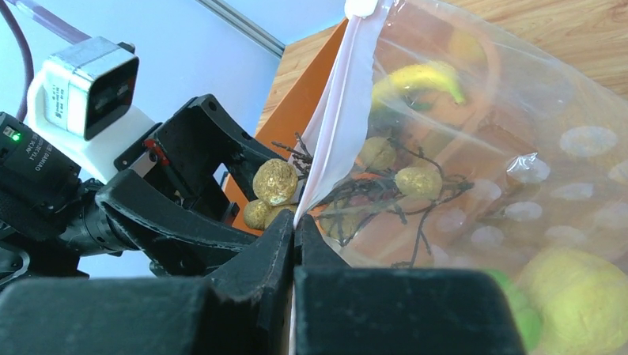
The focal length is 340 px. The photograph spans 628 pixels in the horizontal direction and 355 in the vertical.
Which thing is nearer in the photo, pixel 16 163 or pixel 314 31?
pixel 16 163

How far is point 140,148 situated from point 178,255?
0.226ft

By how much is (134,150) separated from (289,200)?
0.317 feet

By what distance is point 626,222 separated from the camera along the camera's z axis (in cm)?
28.7

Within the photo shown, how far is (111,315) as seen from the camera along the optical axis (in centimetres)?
3.1

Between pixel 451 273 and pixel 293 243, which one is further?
pixel 293 243

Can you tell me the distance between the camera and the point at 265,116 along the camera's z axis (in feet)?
2.94

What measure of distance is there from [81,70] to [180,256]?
10.6 cm

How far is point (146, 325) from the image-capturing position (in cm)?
3.1

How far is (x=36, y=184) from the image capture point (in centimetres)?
20.1

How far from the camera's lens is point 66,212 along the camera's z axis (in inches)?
8.72

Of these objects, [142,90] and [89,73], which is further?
[142,90]

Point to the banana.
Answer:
(416, 77)

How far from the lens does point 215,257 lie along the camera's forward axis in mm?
189

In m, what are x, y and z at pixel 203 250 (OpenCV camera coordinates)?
(-0.061, 0.040, 0.186)

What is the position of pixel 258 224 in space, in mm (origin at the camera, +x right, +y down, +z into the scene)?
(-31, 26, 188)

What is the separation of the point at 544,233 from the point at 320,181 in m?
0.26

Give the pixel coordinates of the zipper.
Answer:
(327, 123)

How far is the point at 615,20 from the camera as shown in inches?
14.23
